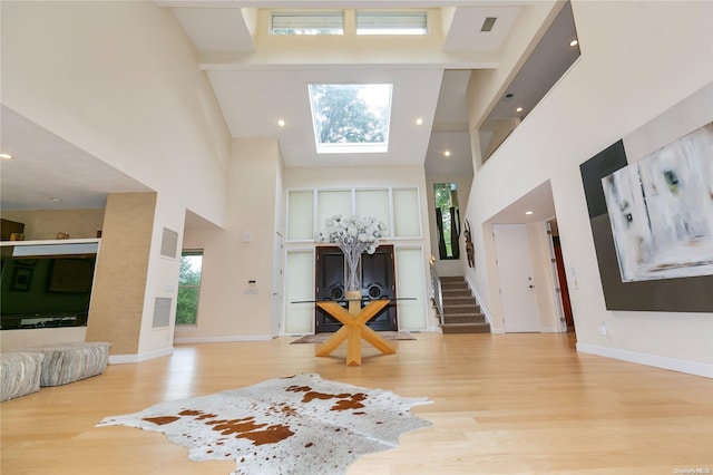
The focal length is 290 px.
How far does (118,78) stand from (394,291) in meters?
6.43

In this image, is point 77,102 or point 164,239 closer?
point 77,102

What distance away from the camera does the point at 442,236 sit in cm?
918

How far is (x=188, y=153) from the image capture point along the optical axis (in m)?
5.08

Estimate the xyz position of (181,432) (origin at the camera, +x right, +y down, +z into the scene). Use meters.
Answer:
(-0.91, 1.00, 1.49)

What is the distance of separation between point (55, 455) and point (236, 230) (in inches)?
225

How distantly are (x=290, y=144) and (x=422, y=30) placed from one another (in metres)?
3.88

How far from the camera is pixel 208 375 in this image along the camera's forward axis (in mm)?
2879

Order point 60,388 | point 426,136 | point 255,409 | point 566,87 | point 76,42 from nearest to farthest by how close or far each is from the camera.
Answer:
point 255,409
point 60,388
point 76,42
point 566,87
point 426,136

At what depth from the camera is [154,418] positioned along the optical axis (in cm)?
170

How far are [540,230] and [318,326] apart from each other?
5.60m

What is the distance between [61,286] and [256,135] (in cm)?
477

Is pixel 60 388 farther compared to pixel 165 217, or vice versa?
pixel 165 217

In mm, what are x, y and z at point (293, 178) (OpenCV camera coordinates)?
(-1748, -1625, 8039)

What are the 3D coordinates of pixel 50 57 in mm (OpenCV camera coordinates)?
(-2854, -1679, 2701)

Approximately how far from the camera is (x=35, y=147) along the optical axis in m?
2.91

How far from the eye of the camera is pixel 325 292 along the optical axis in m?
7.42

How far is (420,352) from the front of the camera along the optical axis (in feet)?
12.6

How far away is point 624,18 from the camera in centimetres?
294

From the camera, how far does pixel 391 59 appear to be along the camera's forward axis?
5.86m

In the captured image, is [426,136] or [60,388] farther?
[426,136]

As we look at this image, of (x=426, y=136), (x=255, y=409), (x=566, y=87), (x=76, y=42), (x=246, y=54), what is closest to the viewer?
(x=255, y=409)

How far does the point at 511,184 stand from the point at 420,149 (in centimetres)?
305
